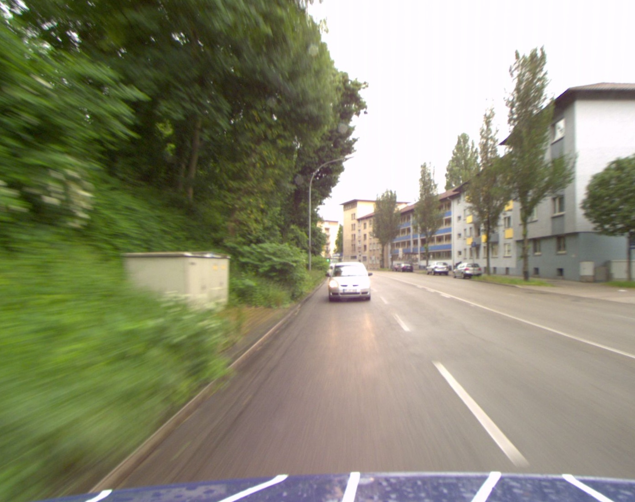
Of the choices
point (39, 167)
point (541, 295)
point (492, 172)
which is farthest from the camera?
point (492, 172)

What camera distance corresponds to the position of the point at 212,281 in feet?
37.0

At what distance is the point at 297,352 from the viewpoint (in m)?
7.76

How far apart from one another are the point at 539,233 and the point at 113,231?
31048 mm

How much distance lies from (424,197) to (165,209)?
4222cm

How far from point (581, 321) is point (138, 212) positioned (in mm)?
12897

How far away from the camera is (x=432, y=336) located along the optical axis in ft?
26.9

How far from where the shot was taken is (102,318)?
5800 millimetres

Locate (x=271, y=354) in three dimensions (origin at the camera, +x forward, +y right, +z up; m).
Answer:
(7.76, -0.78, -1.94)

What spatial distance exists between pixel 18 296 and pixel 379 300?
38.6ft

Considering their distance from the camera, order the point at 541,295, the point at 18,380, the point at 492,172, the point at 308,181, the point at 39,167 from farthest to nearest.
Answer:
the point at 308,181
the point at 492,172
the point at 541,295
the point at 39,167
the point at 18,380

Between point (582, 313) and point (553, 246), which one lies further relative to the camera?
point (553, 246)

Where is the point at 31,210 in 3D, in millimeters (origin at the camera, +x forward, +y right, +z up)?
(7551, -4746, 670)

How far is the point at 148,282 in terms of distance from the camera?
31.2ft

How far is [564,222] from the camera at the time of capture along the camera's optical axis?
2747cm

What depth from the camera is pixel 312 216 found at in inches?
1216

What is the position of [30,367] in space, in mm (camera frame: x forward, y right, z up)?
(4242, -2709, -1124)

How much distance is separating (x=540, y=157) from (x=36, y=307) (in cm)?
2779

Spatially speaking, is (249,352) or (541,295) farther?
(541,295)

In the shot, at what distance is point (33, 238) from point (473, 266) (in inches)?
1343

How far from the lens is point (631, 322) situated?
29.2ft

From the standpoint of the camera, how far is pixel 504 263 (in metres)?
41.5
